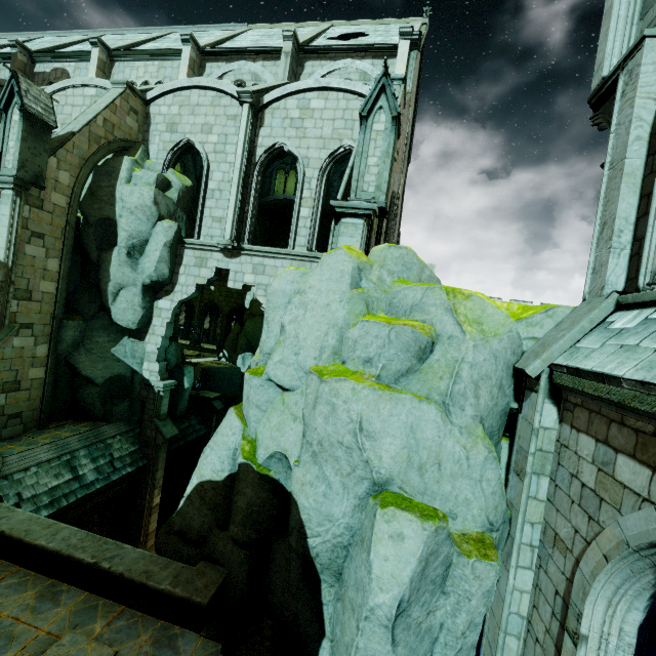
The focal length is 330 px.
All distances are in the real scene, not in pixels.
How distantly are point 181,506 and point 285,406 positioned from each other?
3836mm

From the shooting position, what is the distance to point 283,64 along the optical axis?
653 inches

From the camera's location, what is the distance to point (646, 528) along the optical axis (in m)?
3.30

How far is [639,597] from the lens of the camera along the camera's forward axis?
354 centimetres

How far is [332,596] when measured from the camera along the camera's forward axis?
20.0ft

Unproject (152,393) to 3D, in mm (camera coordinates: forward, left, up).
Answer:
(14789, 7926, -2935)

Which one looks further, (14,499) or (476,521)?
(14,499)

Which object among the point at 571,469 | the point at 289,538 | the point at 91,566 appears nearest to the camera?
the point at 571,469

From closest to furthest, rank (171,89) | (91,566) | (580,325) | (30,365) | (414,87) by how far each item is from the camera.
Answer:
(580,325)
(91,566)
(30,365)
(171,89)
(414,87)

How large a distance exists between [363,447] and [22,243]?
44.4ft

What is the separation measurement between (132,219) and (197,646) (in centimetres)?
1418

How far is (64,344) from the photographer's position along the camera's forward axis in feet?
43.0

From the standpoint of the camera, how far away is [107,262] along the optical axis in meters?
13.8

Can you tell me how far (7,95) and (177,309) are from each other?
28.8ft

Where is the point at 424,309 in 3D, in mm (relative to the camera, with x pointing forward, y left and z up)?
(6508, -1922, 376)

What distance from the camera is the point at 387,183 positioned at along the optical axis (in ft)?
27.9

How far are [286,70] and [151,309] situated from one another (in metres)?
13.6

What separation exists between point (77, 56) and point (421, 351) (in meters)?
27.8

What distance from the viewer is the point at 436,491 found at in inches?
211

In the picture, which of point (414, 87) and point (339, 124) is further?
point (414, 87)

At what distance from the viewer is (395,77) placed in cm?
1159

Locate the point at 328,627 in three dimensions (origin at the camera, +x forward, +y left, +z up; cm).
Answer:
(600, -1, -549)

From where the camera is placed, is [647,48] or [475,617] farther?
[647,48]
